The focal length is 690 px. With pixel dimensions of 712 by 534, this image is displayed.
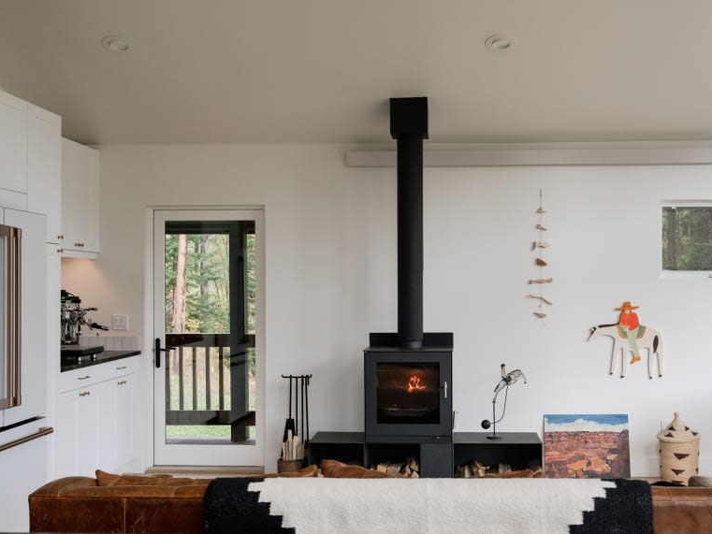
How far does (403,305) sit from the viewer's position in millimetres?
4734

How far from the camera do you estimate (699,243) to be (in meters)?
5.31

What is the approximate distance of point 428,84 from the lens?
4491 mm

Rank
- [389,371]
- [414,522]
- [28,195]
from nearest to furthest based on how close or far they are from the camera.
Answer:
1. [414,522]
2. [28,195]
3. [389,371]

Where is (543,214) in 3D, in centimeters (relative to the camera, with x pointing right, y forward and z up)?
(143, 530, 40)

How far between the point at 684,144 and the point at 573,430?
2.30 metres

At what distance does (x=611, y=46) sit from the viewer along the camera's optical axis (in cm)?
410

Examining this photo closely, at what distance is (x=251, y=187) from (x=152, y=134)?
0.84 m

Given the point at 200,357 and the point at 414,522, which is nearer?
the point at 414,522

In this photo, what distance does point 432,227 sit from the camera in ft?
17.5

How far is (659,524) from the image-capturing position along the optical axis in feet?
6.30

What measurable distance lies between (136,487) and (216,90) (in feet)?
10.4

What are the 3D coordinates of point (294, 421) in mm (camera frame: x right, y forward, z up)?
(-471, 5298, -1177)

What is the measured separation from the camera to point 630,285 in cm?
525

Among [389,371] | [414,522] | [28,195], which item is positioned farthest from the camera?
[389,371]

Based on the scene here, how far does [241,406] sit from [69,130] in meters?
2.48

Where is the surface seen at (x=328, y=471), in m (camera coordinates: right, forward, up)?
(-0.09, 2.37, -0.70)

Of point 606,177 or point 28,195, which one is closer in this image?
point 28,195

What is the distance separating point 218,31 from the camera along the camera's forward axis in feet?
13.3

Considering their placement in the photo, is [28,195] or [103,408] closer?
[28,195]

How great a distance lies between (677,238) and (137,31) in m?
4.11

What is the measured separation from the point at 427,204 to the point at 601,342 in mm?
1680

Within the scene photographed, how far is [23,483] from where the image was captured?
342cm
